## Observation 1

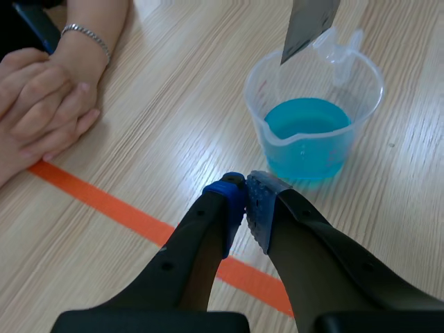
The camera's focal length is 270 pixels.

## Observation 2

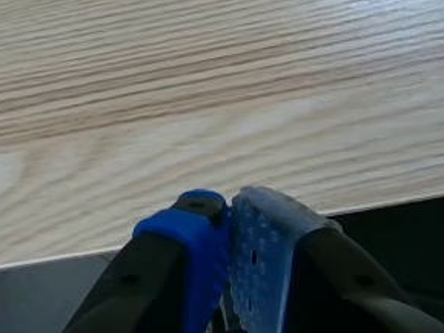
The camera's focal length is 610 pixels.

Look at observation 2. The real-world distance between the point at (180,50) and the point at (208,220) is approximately 8cm.
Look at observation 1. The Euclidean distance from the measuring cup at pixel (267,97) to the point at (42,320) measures 27cm.
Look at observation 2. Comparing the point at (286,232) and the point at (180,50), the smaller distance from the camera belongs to the point at (286,232).
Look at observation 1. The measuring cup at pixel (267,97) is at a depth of 24cm.
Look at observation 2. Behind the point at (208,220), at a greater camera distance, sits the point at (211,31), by 7cm.
